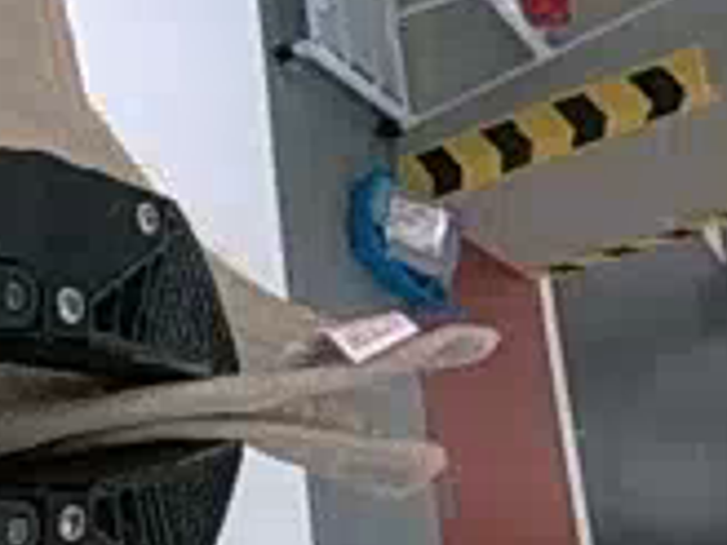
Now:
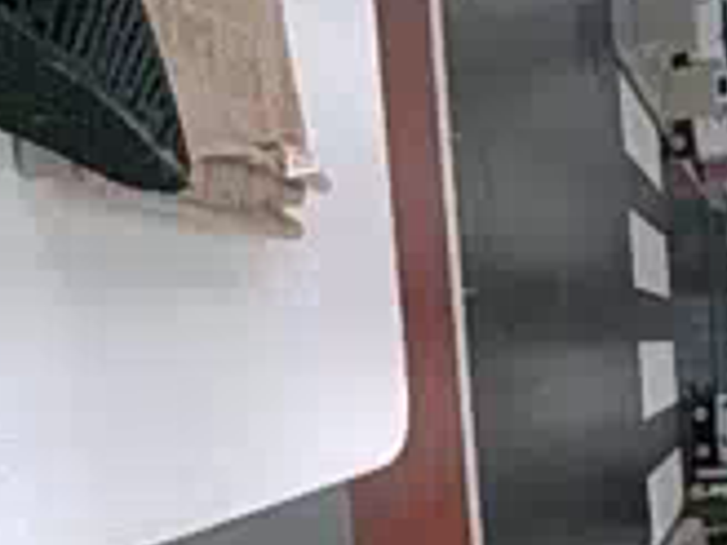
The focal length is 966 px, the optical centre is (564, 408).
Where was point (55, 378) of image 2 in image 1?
out of view
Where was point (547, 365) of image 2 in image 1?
out of view
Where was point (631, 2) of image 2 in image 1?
out of view
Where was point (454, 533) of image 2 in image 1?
out of view
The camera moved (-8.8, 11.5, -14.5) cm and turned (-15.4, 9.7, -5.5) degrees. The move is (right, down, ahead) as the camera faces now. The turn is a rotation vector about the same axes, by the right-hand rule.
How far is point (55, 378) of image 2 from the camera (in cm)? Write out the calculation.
Match in image 1: out of view, so can't triangulate
Depth by eye ~ 31.9 cm
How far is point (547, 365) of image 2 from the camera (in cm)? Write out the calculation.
Match in image 1: out of view, so can't triangulate
Depth by eye ~ 430.8 cm
